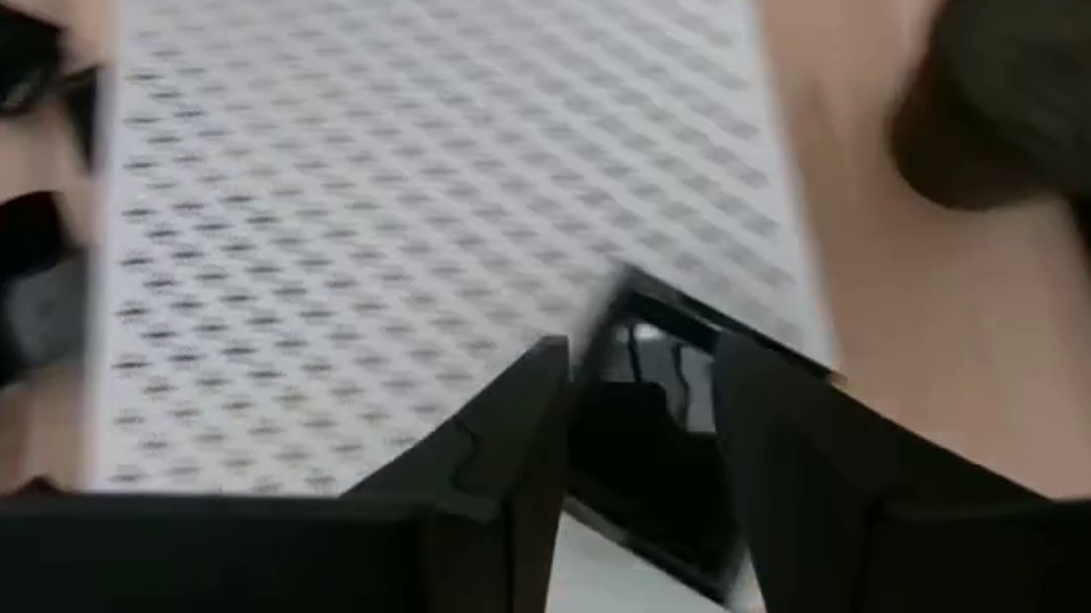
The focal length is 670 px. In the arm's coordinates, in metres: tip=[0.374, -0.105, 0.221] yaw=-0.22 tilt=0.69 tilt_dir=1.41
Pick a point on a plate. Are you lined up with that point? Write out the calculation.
Plate: at (652, 417)
Going straight down, the gripper lands at: (626, 399)
Offset right in the image ~ 0.006 m
Offset up in the image ~ -0.004 m
Image right, in the arm's axes = (cos(yaw), sin(yaw)) = (cos(-0.22), sin(-0.22)) = (0.976, -0.218)
Image up, in the arm's axes = (-sin(yaw), cos(yaw)) = (0.218, 0.976)
Move = offset right * image right + offset up * image up = 0.006 * (0.976, -0.218) + (-0.004) * (0.218, 0.976) = (0.005, -0.005) m
Target = tip + move = (0.374, -0.105) + (0.005, -0.005) = (0.379, -0.110) m
Distance to move = sqrt(0.005**2 + (-0.005)**2) = 0.007 m
Lined up (within 0.02 m)? 0.007 < 0.02, so yes
